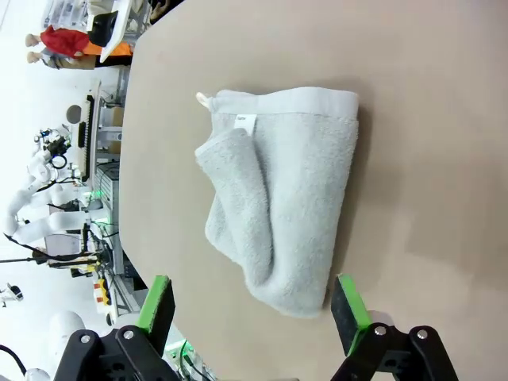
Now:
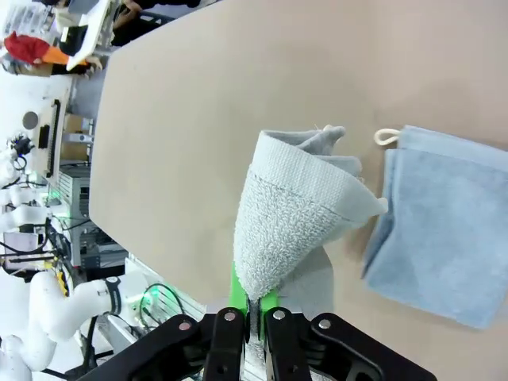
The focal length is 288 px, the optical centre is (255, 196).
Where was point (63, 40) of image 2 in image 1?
[89, 28]
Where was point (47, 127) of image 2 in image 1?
[84, 124]
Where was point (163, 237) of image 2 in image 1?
[201, 313]
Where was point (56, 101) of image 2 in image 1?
[89, 97]
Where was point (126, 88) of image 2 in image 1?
[151, 84]
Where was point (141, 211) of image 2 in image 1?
[173, 265]
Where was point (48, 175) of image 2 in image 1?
[83, 179]
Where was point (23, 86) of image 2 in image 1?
[67, 80]
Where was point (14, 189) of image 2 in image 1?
[54, 188]
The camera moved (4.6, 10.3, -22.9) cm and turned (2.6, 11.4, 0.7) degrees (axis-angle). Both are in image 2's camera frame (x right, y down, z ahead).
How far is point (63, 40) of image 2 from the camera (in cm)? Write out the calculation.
Same point in image 1: (89, 28)
Lens distortion: too large to triangulate
Depth by eye ≈ 106.3 cm
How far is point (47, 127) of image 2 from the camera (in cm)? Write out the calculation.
Same point in image 1: (84, 124)
Lens distortion: too large to triangulate
Depth by eye ≈ 159.9 cm
